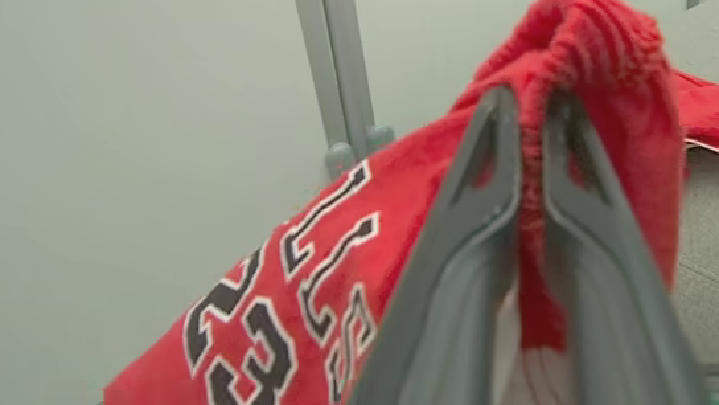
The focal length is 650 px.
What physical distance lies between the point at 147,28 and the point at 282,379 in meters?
0.653

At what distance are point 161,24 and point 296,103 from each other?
0.625 feet

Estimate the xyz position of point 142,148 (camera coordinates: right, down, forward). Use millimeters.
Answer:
(-224, -60, 751)

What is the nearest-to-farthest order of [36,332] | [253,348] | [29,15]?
[253,348], [29,15], [36,332]

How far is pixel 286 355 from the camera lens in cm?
12.2

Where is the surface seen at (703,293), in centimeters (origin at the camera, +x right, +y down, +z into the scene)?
(23.2, 6.6, 42.2)

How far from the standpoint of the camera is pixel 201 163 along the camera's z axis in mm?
796

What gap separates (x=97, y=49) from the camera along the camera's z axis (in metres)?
0.688

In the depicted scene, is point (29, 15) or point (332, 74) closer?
point (29, 15)

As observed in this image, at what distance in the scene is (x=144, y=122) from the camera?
0.742 metres

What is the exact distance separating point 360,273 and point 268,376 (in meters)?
0.026

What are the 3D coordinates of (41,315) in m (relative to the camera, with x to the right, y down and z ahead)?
(-0.309, 0.106, 0.755)

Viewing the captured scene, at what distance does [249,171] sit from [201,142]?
0.243 feet

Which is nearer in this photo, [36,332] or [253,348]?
[253,348]

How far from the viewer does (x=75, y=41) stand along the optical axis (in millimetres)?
675

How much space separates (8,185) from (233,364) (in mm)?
635

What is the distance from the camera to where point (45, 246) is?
2.399 feet

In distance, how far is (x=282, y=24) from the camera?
791 millimetres

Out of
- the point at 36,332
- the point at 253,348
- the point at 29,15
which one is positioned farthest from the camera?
the point at 36,332

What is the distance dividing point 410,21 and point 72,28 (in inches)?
16.29

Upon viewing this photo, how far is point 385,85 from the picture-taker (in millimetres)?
906

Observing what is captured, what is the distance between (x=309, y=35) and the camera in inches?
32.21
